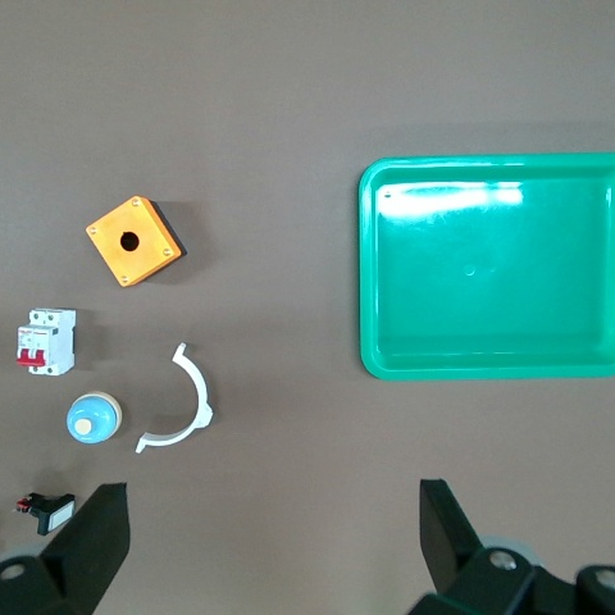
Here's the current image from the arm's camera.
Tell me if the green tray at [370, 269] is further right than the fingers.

Yes.

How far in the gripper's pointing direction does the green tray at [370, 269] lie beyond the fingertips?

~43.2 cm.

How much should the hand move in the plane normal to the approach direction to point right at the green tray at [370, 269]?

Right: 9.1 cm, up: 5.7 cm.

